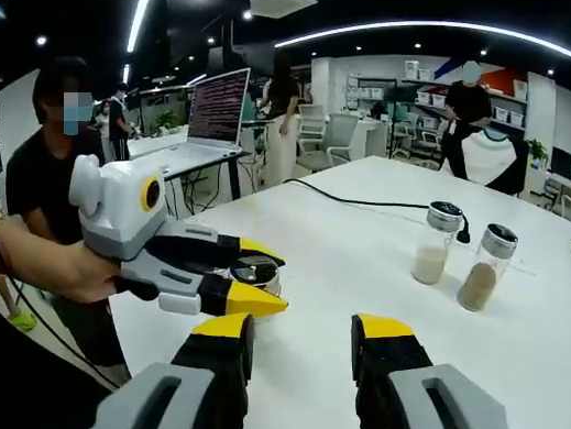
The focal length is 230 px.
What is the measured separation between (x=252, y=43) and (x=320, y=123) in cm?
201.4

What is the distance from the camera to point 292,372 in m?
0.207

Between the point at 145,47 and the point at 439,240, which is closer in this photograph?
the point at 439,240

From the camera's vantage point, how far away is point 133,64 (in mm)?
3512

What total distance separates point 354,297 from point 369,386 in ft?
0.857

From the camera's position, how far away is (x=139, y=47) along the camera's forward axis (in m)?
3.077

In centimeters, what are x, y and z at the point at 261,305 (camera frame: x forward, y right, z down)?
(16.2, -1.9, 6.7)

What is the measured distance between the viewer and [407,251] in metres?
0.390

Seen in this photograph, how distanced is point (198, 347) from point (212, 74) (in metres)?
2.121

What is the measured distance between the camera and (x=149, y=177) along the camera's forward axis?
153mm

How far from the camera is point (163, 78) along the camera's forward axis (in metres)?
4.209

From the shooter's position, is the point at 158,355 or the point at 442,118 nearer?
the point at 158,355

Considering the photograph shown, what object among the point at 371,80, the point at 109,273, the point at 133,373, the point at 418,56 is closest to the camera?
the point at 109,273

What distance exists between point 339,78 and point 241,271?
21.215 ft

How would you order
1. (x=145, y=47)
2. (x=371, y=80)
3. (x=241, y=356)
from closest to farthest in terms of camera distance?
(x=241, y=356)
(x=145, y=47)
(x=371, y=80)

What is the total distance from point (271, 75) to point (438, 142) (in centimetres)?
324.7

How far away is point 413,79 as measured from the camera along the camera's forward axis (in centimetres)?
391.3

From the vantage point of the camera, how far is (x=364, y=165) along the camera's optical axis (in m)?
0.938

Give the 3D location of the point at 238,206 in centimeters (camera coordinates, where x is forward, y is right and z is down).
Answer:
(58.7, -12.2, -2.1)

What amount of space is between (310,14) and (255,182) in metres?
3.399

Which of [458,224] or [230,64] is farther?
[230,64]

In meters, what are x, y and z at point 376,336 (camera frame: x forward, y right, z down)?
(0.080, 0.036, 0.050)

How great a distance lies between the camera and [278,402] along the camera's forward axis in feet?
0.574
